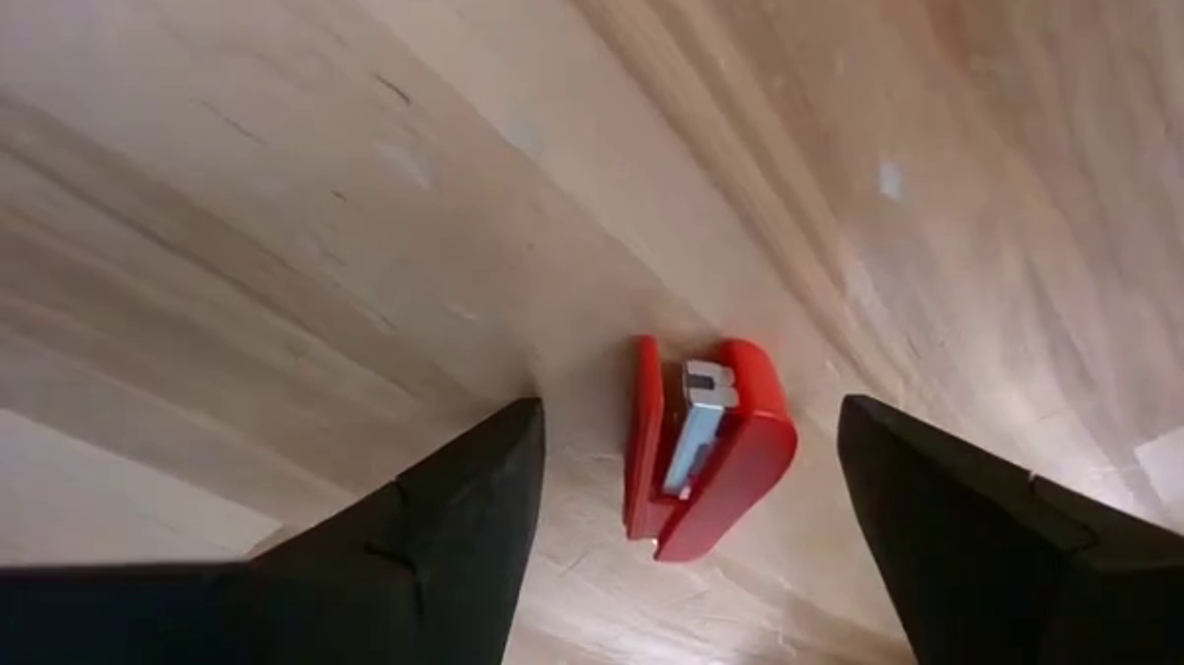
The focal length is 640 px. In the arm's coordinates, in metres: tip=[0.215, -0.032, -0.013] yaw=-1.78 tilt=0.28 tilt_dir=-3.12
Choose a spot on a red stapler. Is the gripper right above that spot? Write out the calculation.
Red stapler: at (710, 457)
Going straight down, the gripper lands at: (703, 420)
Offset right in the image: about 0.000 m
Offset up in the image: about 0.000 m
Image right, in the arm's axes = (cos(yaw), sin(yaw)) = (cos(-1.78), sin(-1.78)) = (-0.208, -0.978)
Image up, in the arm's axes = (-sin(yaw), cos(yaw)) = (0.978, -0.208)
Move = offset right * image right + offset up * image up = 0.000 * (-0.208, -0.978) + 0.000 * (0.978, -0.208) = (0.000, 0.000) m
New position = tip + move = (0.215, -0.032) + (0.000, 0.000) = (0.215, -0.032) m
Distance to move = sqrt(0.000^2 + 0.000^2) = 0.000 m
Lined up (within 0.02 m)? 0.000 < 0.02, so yes
